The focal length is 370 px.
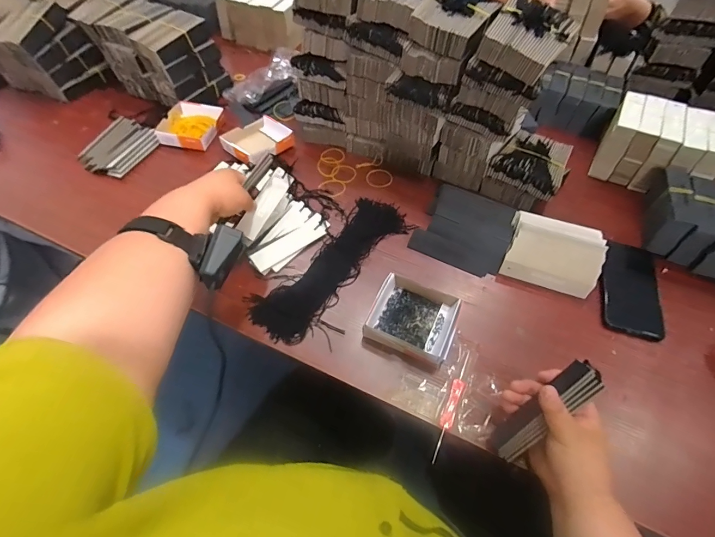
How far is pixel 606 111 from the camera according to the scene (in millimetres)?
724

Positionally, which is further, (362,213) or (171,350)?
(362,213)

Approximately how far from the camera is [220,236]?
417mm

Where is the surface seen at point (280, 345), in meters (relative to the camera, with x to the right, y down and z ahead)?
(-0.104, 0.105, 0.503)

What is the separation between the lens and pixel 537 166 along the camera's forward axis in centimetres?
61.4

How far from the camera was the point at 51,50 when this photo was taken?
30.98 inches

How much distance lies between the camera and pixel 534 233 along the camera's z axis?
585 mm

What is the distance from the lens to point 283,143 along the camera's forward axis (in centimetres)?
72.7

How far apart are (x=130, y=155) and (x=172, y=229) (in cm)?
42.9

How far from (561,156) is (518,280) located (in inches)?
9.46

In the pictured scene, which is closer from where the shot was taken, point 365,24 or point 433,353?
point 433,353

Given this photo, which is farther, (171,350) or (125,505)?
(171,350)

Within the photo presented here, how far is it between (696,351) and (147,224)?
27.89 inches

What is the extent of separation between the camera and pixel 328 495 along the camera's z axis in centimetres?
34.7

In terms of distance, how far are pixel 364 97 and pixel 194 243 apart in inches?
16.86

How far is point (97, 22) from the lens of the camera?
2.622 feet

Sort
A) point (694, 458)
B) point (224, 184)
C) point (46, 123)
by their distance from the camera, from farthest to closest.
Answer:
point (46, 123)
point (694, 458)
point (224, 184)

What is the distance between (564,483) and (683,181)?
1.691 feet

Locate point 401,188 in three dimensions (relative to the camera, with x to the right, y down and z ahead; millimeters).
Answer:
(90, -163, 761)

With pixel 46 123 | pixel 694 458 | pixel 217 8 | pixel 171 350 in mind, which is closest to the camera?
pixel 171 350

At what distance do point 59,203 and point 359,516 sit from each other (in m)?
0.75

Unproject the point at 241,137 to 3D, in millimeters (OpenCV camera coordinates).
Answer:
(-241, -271, 769)

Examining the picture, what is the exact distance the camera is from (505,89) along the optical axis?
53.8 centimetres
